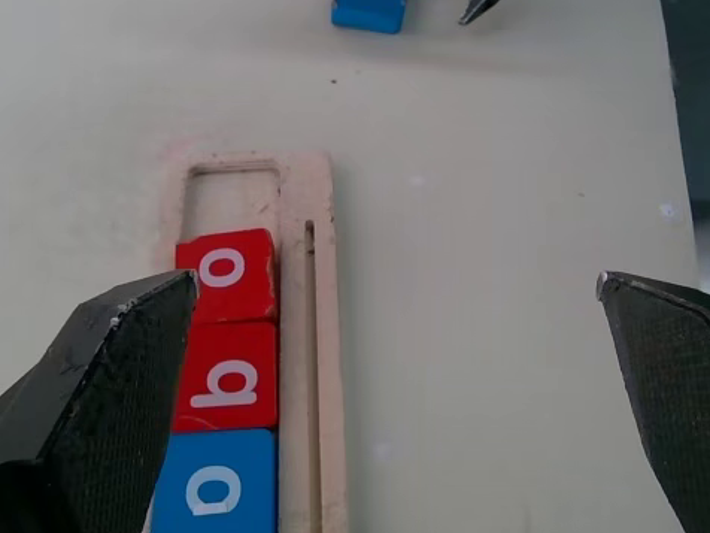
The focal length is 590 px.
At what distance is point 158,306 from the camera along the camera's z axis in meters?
0.083

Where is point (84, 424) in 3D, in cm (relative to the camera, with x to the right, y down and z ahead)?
(-3.0, 1.7, 6.4)

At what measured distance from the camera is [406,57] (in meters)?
0.240

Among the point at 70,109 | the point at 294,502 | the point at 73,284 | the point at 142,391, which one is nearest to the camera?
the point at 142,391

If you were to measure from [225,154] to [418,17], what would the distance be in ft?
0.356

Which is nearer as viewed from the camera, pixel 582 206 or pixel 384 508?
pixel 384 508

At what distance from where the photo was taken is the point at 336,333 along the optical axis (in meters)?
0.180

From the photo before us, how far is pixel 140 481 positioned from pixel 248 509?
78 millimetres

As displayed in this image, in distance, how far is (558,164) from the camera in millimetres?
215

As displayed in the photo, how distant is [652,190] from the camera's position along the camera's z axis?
210 mm

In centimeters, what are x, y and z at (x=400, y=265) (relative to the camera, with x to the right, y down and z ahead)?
(1.5, -0.1, 19.5)

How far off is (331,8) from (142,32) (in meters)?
0.082

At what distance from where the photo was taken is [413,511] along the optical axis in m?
0.158

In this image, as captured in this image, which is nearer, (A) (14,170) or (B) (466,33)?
(A) (14,170)

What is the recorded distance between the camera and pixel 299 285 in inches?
7.34

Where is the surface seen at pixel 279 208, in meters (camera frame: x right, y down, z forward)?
(-0.026, -0.020, 0.202)

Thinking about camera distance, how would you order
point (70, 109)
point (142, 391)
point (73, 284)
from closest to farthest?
point (142, 391)
point (73, 284)
point (70, 109)

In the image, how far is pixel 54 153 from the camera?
216mm

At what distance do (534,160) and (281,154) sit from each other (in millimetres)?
93

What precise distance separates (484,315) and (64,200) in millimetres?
150

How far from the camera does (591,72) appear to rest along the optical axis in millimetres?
237

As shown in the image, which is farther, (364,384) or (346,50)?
(346,50)

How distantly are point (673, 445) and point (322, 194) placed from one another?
5.71 inches
